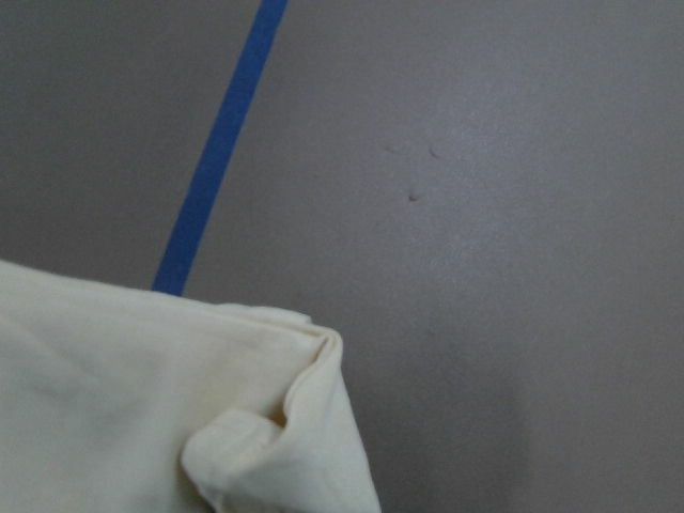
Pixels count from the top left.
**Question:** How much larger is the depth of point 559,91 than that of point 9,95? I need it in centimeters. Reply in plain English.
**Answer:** It's 3.8 cm deeper.

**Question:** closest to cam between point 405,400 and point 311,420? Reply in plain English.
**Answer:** Looks like point 311,420.

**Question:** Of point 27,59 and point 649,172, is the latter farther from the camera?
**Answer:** yes

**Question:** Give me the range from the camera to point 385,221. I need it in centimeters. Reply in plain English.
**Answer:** It's roughly 18.2 cm from the lens.

